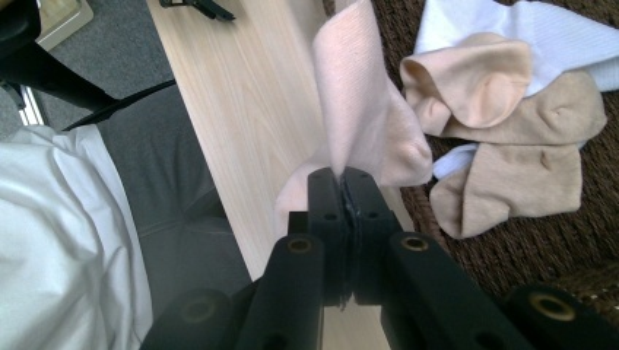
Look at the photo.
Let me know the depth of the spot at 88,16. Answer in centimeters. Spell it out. one hundred thirteen centimetres
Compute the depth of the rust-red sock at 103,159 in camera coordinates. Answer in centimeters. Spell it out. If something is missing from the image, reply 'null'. null
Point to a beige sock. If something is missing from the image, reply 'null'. 511,181
